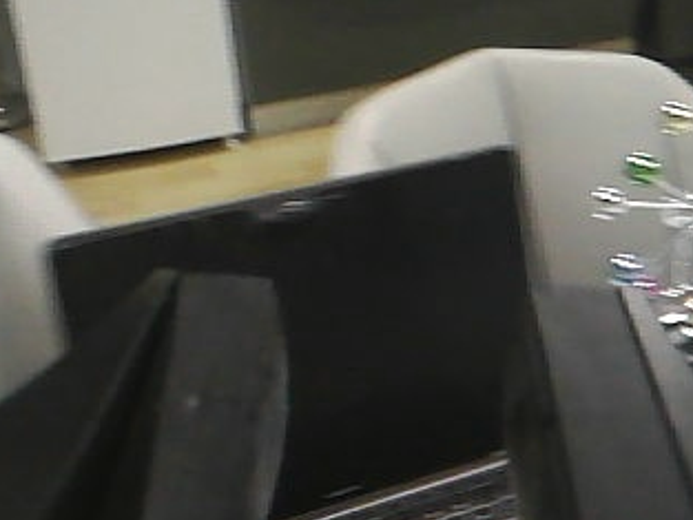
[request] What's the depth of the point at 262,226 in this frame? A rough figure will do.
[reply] Approximately 65 centimeters
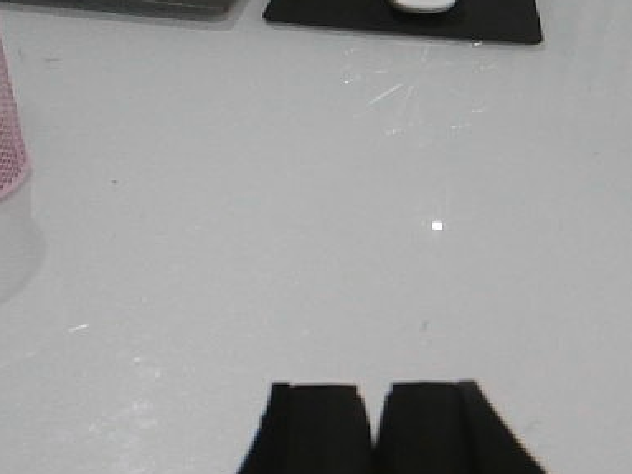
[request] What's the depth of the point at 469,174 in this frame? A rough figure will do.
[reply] Approximately 44 centimeters
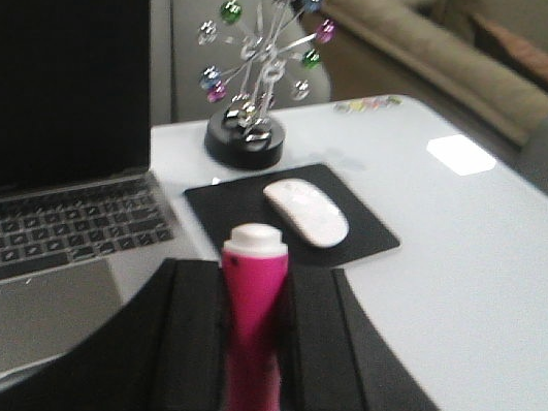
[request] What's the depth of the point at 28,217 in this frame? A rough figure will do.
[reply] Approximately 49 centimeters
